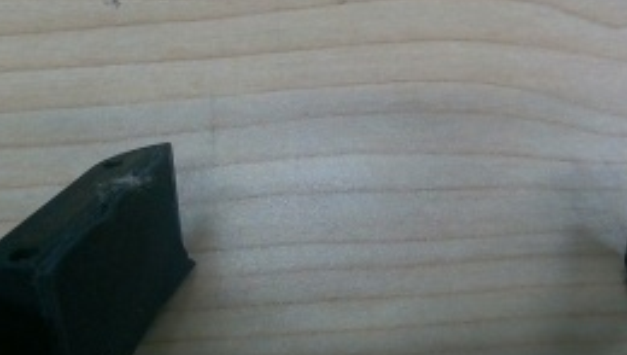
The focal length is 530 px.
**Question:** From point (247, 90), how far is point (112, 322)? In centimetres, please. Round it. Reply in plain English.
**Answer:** The real-world distance between point (247, 90) and point (112, 322) is approximately 6 cm.

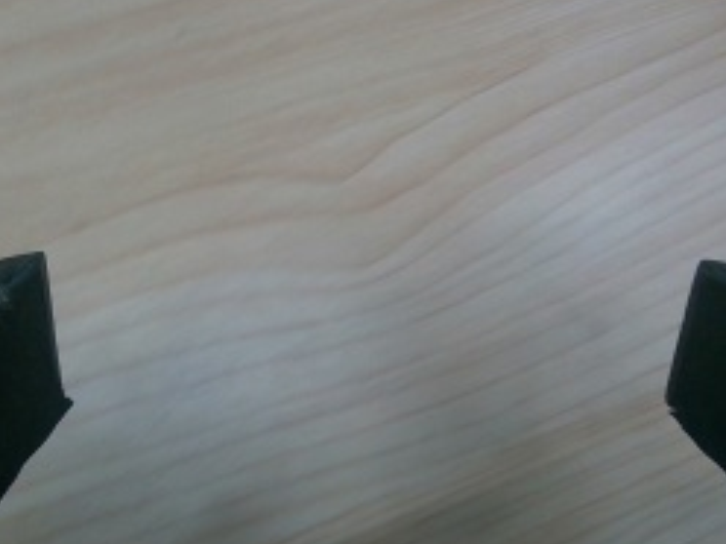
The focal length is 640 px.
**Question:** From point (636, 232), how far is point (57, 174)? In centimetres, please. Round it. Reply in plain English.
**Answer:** The real-world distance between point (636, 232) and point (57, 174) is approximately 15 cm.

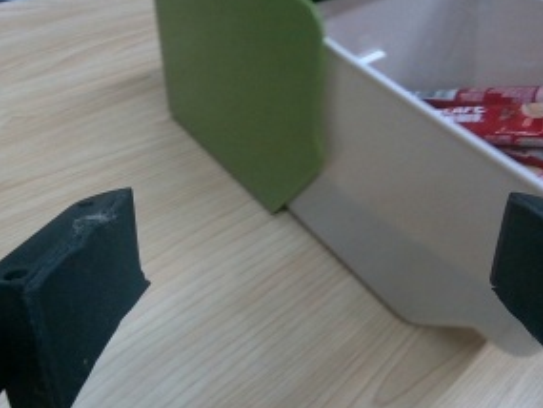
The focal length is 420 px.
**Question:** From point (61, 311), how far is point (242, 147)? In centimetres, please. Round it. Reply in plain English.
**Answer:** The real-world distance between point (61, 311) and point (242, 147) is approximately 18 cm.

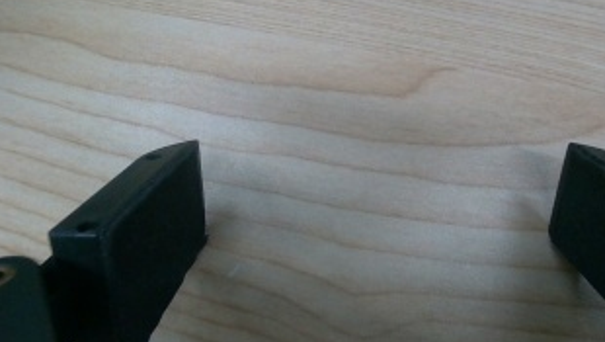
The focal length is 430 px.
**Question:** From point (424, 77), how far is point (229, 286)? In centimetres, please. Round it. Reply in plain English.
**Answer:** The real-world distance between point (424, 77) and point (229, 286) is approximately 8 cm.

